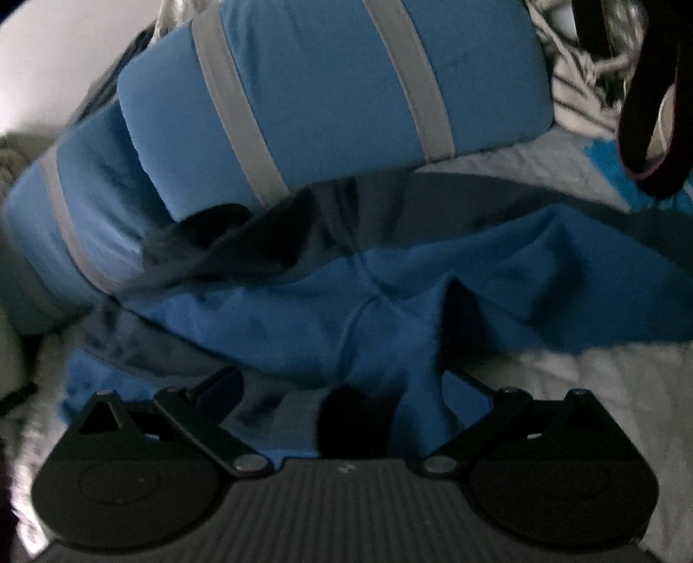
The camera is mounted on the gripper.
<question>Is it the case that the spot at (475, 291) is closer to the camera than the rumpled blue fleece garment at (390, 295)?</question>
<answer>yes</answer>
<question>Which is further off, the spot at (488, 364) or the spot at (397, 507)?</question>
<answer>spot at (488, 364)</answer>
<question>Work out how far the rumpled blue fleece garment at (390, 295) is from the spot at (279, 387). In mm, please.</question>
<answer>111</answer>
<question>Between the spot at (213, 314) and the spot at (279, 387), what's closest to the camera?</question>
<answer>spot at (279, 387)</answer>
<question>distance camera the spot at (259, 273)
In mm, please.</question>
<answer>335</answer>
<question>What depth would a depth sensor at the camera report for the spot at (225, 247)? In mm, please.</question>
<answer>321</answer>
